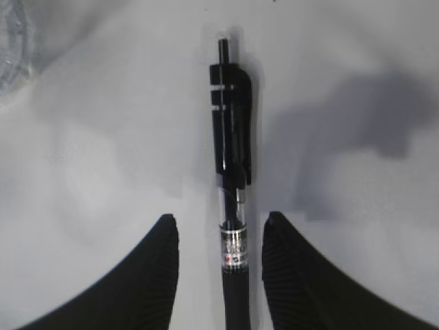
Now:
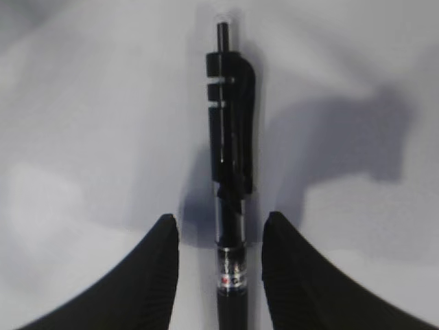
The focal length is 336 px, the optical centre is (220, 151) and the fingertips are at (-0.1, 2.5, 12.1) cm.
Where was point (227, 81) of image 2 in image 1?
[227, 88]
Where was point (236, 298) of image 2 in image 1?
[238, 275]
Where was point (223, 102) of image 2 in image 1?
[224, 105]
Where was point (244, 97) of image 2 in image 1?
[243, 101]
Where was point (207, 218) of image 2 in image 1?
[213, 203]
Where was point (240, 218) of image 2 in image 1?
[241, 206]
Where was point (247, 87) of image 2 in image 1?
[244, 93]
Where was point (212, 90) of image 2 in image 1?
[214, 96]
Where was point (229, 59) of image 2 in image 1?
[228, 70]
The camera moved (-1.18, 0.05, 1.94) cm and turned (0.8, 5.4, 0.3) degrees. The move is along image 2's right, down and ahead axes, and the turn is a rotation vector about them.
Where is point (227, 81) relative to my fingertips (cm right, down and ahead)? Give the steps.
Same point in image 1: (227, 88)
Lens distortion: small
Corrected for the turn = (227, 88) rotated by (-0.8, -5.4, -0.3) degrees = (195, 93)
Shift in x = 195 - 227 = -32 px
Pixels from centre = 195 - 220 = -25 px
Depth = (focal length × move right - pixels from centre × move ahead) / shift = (336 × (-1.18) - (-25) × 1.94) / (-32) = (-396.48 - (-48.5)) / (-32) = -347.98 / (-32) = 10.9 cm
Right of the camera = (x - centre x) × depth / focal length = (227 - 220) × 10.9 / 336 = 0.2 cm
Down from the camera = (y - centre y) × depth / focal length = (81 - 151) × 10.9 / 336 = -2.3 cm
Offset = (right, down, depth) - fingertips = (0.2, -2.3, 10.9) - (-0.1, 2.5, 12.1) = (0.3, -4.8, -1.2) cm
Between the fingers? no
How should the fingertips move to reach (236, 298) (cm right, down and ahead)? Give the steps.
Same point in image 1: (238, 275)
Lens distortion: small
Corrected for the turn = (238, 275) rotated by (-0.8, -5.4, -0.3) degrees = (207, 280)
Shift in x = 207 - 236 = -29 px
Pixels from centre = 207 - 220 = -13 px
Depth = (focal length × move right - pixels from centre × move ahead) / shift = (336 × (-1.18) - (-13) × 1.94) / (-29) = (-396.48 - (-25.22)) / (-29) = -371.26 / (-29) = 12.8 cm
Right of the camera = (x - centre x) × depth / focal length = (236 - 220) × 12.8 / 336 = 0.6 cm
Down from the camera = (y - centre y) × depth / focal length = (298 - 151) × 12.8 / 336 = 5.6 cm
Offset = (right, down, depth) - fingertips = (0.6, 5.6, 12.8) - (-0.1, 2.5, 12.1) = (0.7, 3.1, 0.7) cm
Between the fingers? no
